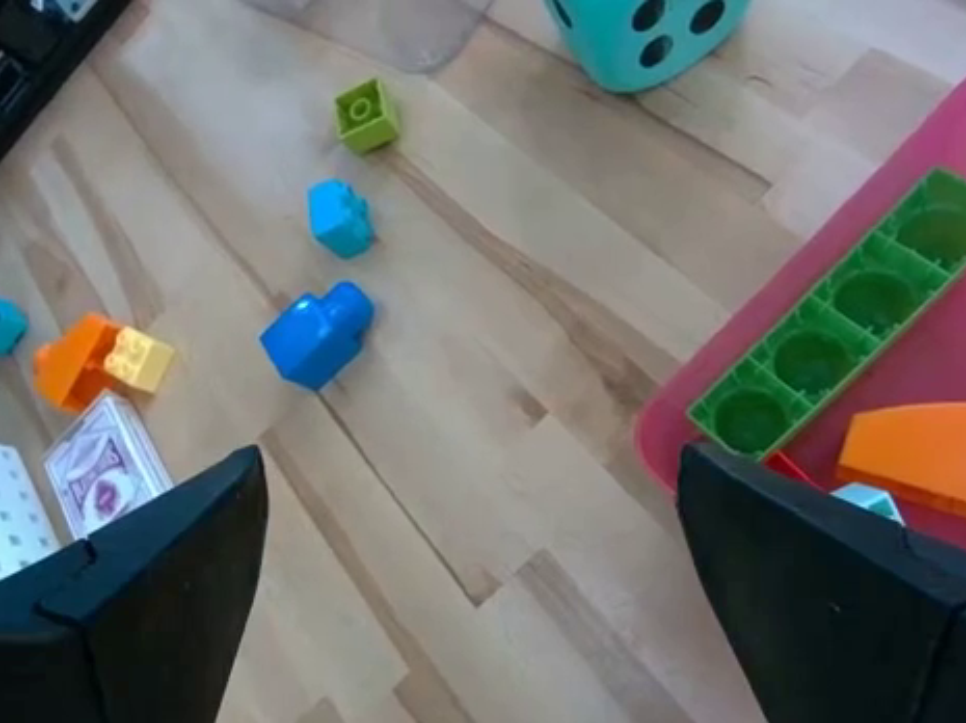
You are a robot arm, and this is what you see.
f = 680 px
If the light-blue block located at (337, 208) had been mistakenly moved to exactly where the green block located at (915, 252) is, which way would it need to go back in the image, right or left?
left

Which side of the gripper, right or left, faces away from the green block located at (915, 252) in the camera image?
left

